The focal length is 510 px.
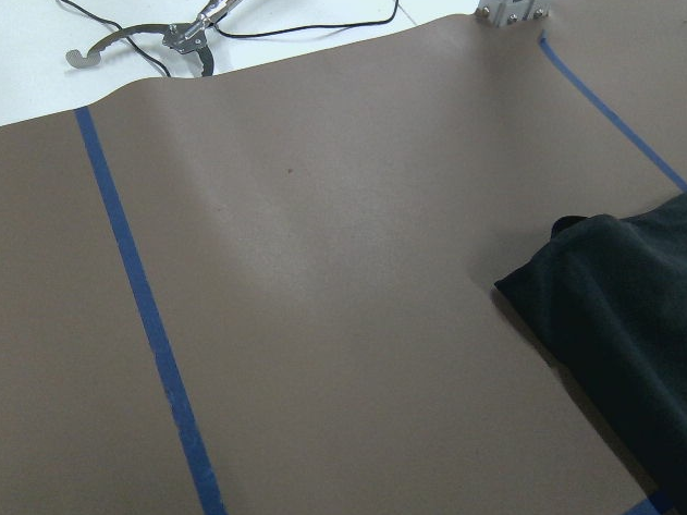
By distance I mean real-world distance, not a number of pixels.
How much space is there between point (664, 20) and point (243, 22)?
0.468 metres

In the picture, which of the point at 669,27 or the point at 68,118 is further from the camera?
the point at 669,27

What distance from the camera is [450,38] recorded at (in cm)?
46.6

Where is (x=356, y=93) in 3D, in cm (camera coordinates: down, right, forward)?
(-13.5, 1.1, 41.6)

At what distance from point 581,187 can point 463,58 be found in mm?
161

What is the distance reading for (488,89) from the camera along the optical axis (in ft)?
1.423

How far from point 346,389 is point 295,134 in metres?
0.199

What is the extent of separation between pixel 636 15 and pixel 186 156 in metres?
0.475

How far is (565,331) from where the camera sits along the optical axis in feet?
1.026

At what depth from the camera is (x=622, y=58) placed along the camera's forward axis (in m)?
0.477

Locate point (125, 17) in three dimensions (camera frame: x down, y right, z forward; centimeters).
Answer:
(-28.8, -26.2, 60.8)

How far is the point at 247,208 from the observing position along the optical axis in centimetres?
34.4

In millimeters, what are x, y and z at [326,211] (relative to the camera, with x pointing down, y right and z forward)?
(-32, -12, 349)

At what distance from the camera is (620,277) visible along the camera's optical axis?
0.333 metres

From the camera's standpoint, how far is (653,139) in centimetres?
42.1

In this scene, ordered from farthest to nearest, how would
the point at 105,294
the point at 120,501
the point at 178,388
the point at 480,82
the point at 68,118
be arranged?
the point at 480,82
the point at 68,118
the point at 105,294
the point at 178,388
the point at 120,501

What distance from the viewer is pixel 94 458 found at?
0.831 feet

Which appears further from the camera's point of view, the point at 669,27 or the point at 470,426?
the point at 669,27

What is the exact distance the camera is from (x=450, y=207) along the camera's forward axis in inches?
14.24

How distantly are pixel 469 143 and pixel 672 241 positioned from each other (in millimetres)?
160

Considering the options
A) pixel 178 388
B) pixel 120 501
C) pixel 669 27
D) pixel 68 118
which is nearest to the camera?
pixel 120 501

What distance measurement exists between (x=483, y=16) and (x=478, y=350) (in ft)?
1.102

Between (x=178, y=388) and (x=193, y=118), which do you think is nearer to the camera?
(x=178, y=388)
